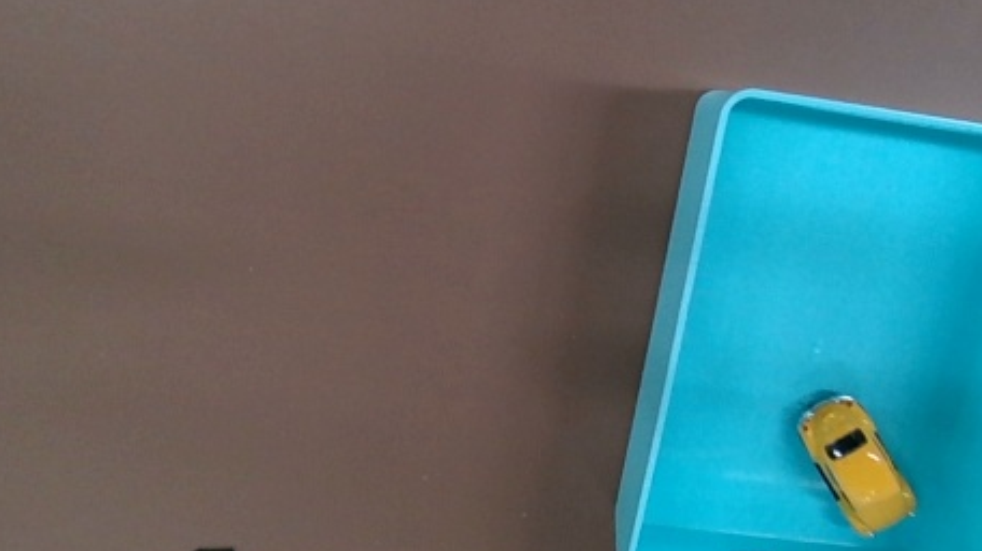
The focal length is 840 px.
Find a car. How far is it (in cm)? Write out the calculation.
Position in the image: (838, 433)
Edges: (820, 401), (891, 527)
Apparent size = sqrt((891 - 820)^2 + (527 - 401)^2) = 145 px
Physical size: about 9.6 cm
Distance = focal length * physical size / apparent size = 840 * 9.6 / 145 = 55.6 cm
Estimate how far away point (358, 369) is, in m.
0.537
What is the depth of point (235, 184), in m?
0.500
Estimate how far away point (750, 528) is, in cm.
58.0
